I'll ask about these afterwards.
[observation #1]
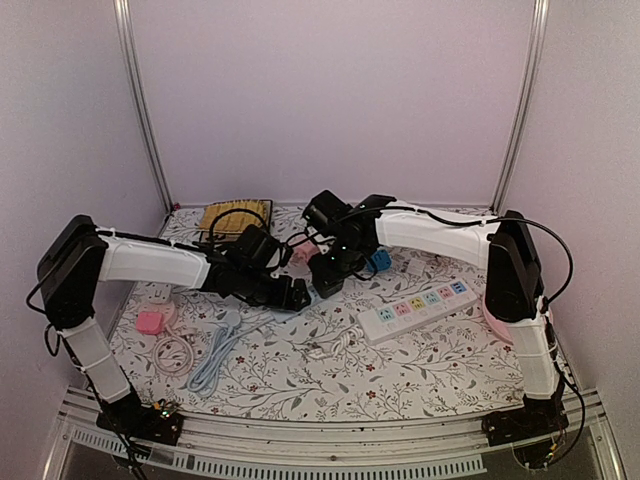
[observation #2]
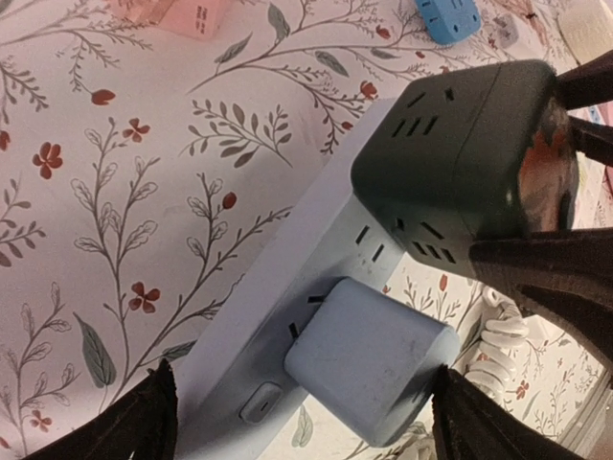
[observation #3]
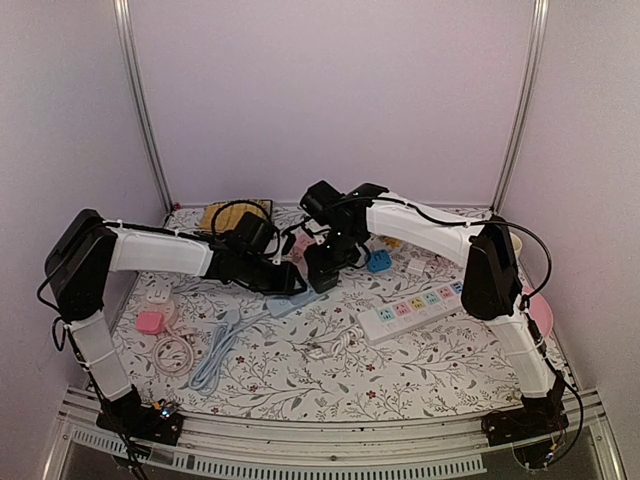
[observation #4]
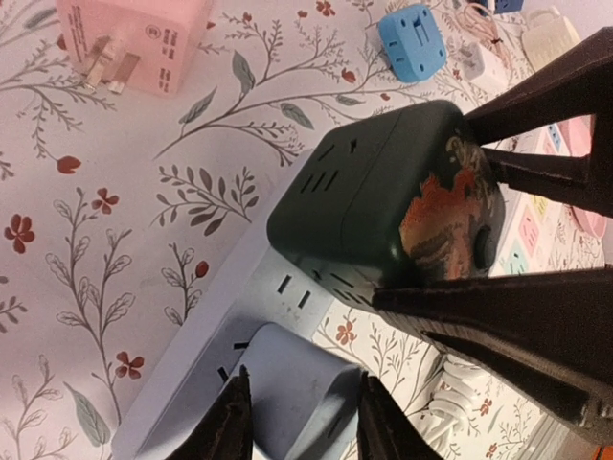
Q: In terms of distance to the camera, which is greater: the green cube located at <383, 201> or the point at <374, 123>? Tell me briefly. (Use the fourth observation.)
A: My answer is the point at <374, 123>.
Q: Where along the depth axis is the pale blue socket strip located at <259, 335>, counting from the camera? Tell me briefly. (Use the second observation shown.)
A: It's 3.9 inches away.
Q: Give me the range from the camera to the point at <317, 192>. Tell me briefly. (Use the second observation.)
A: Roughly 4.7 inches.
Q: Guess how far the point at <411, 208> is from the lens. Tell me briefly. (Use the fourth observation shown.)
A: Close to 2.8 inches.
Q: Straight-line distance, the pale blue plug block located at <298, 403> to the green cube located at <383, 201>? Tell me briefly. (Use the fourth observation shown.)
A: About 2.4 inches apart.
